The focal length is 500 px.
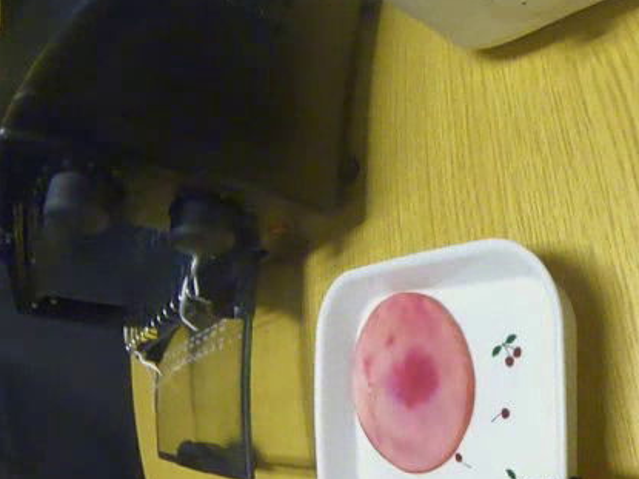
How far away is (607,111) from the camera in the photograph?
15.8 centimetres

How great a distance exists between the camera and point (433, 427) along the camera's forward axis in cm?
18.3

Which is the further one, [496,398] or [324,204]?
[324,204]

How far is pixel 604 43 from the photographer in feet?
0.56

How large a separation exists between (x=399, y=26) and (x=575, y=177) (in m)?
0.23

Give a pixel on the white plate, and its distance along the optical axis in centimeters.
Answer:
[535,339], 15.3 centimeters

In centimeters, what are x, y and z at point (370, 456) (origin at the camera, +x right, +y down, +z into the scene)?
(1.5, 11.6, 21.9)

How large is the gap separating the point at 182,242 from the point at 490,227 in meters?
0.16

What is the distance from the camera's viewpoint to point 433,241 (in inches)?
8.55

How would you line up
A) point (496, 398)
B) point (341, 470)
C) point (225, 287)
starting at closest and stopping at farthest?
point (496, 398) < point (341, 470) < point (225, 287)

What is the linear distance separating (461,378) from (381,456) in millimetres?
71

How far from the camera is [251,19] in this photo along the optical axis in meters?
0.27

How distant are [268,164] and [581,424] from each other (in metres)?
0.20

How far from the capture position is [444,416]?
0.18 meters

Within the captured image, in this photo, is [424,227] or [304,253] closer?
[424,227]

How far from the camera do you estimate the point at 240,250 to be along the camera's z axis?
308 millimetres

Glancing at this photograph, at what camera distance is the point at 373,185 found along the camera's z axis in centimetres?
27.9

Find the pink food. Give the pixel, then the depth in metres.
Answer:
(413, 381), 0.197 metres

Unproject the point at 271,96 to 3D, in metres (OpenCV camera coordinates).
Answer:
(-0.034, -0.088, 0.268)
